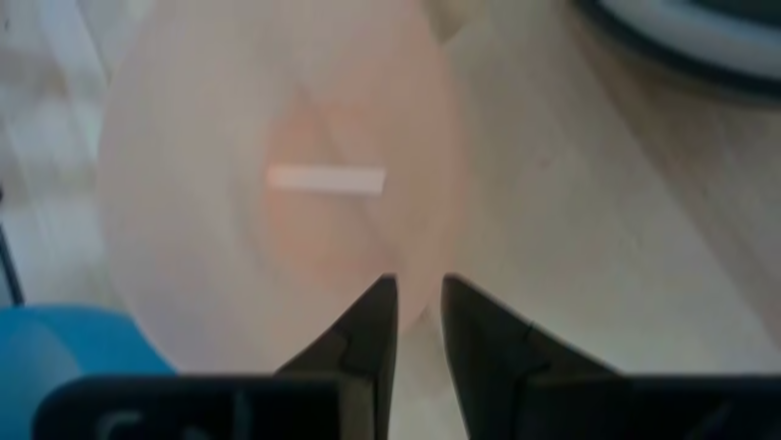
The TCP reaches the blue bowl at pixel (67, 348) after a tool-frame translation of 17.5 centimeters left, 7.5 centimeters down and 7.0 centimeters forward.
